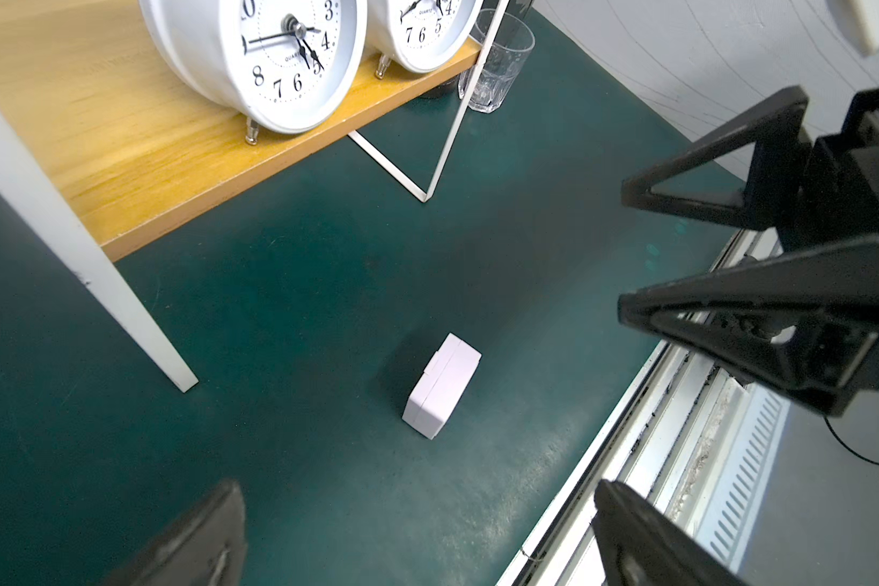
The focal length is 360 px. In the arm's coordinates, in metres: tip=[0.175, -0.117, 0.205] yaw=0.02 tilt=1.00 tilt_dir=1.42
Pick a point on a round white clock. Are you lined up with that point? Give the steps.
Round white clock: pixel (263, 46)
Where the gripper would land, going straight down: (355, 511)
Gap right in the image: about -0.071 m
Gap up in the image: about 0.154 m
Image right, in the arm's axes = (cos(yaw), sin(yaw)) = (cos(0.02), sin(0.02)) = (1.000, 0.020)
Image up, in the arm's axes = (-sin(yaw), cos(yaw)) = (-0.020, 1.000)
Move = gap right * image right + gap up * image up = -0.071 * (1.000, 0.020) + 0.154 * (-0.020, 1.000) = (-0.074, 0.153) m
Goal = tip + move = (0.175, -0.117) + (-0.074, 0.153) = (0.101, 0.036) m
Distance to move = sqrt((-0.074)^2 + 0.153^2) = 0.170 m
Lined up (within 0.02 m)? 0.170 >= 0.02, so no
